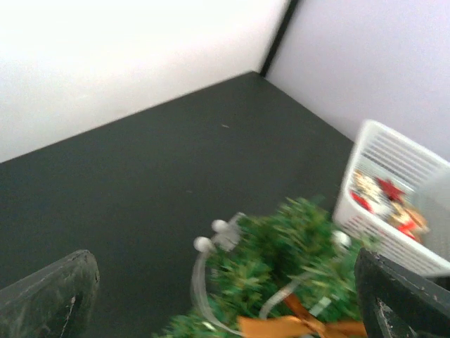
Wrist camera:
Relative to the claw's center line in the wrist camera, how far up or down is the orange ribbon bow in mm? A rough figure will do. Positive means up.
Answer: -102
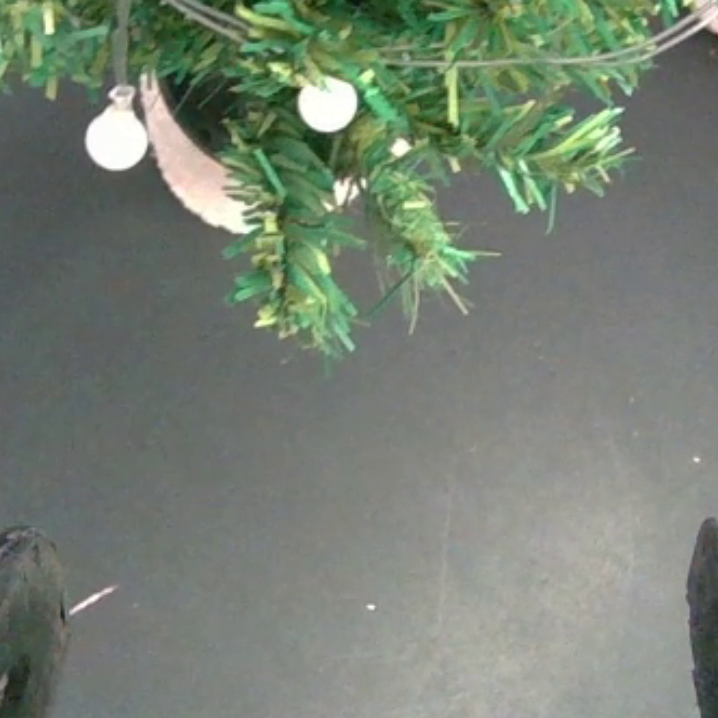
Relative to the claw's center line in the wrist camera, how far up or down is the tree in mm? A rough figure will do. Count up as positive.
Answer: 37
